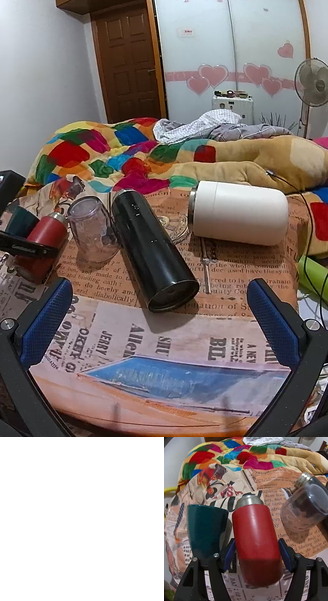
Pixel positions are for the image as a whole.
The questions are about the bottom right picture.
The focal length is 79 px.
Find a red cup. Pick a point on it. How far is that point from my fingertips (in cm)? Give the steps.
Where the fingertips would meet: at (257, 540), depth ≈ 13.1 cm
Red cup: at (256, 539), depth ≈ 8.3 cm
Forward = object depth − fingertip depth = 8.3 − 13.1 = -4.8 cm
Right of the fingertips ≈ -0.1 cm
Down from the fingertips ≈ -1.3 cm
Straight-line distance = √(forward² + right² + down²) = √((-4.8)² + (-0.1)² + (-1.3)²) = 5.0 cm
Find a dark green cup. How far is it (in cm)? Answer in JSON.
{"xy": [206, 529], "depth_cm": 8.4}
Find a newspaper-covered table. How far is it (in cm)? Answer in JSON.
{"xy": [302, 539], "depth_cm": 14.1}
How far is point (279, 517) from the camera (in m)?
0.152
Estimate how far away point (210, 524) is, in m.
0.087
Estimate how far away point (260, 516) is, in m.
0.094
